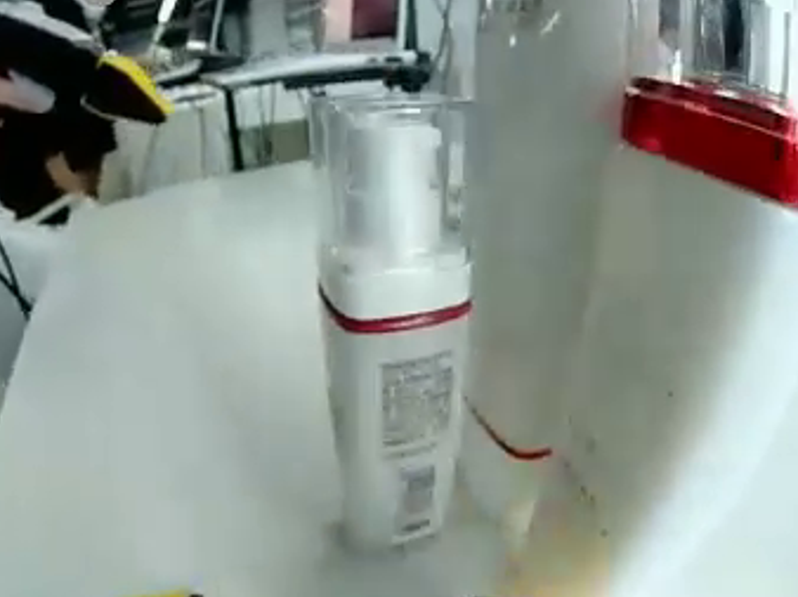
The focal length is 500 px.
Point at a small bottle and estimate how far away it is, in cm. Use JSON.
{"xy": [393, 260], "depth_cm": 9.0}
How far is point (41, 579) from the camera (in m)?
0.137
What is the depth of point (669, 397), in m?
0.067
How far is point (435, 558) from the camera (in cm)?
14.3
